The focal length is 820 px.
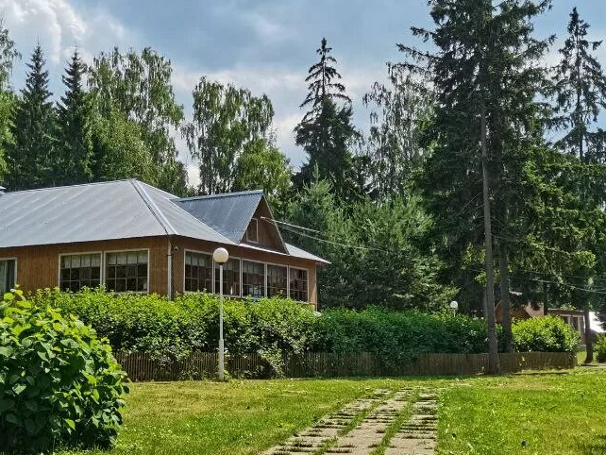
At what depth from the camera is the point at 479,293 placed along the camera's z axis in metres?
42.8

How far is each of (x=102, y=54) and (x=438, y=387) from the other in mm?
40345

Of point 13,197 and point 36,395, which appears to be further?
point 13,197

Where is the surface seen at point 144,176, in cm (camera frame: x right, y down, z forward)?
(-971, -310, 5022)

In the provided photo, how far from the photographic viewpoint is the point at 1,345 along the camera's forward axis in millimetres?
7104

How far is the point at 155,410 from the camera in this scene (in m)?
12.2

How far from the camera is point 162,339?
2028 cm

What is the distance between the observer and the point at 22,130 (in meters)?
53.0

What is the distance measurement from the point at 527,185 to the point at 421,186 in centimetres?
413

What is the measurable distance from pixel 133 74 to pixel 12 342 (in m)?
49.0

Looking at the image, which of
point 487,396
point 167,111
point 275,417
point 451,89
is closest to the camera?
point 275,417

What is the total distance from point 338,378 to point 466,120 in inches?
487

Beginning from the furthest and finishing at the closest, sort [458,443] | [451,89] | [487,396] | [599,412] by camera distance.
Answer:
[451,89]
[487,396]
[599,412]
[458,443]

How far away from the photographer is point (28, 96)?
5382 cm

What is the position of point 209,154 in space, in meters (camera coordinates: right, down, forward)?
(-6.12, -4.76, 53.29)

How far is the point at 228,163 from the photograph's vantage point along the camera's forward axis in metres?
53.0

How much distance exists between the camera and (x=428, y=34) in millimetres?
33465

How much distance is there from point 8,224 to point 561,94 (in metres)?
33.4

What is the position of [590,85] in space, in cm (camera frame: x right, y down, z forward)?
(1787, -886, 5188)

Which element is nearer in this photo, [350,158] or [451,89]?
[451,89]

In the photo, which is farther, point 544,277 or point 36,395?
point 544,277

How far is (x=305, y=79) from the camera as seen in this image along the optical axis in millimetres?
59742

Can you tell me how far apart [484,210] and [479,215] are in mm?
648
